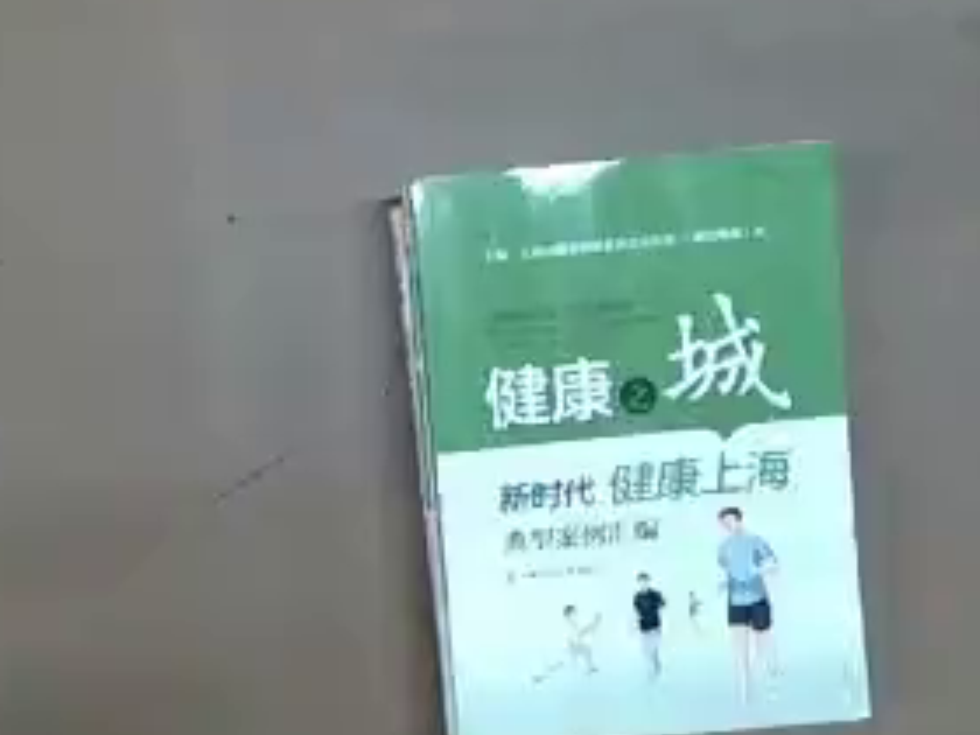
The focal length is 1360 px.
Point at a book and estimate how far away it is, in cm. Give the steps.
Position in the image: (621, 327)
Edges: (420, 466), (848, 430)
Size in pixels = √((848 − 420)² + (466 − 430)²) = 430 px
Real size ≈ 17.8 cm
Depth = focal length × real size / size in pixels = 1360 × 17.8 / 430 = 56.3 cm
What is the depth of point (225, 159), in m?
0.59
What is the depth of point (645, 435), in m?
0.56
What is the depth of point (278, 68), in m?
0.59
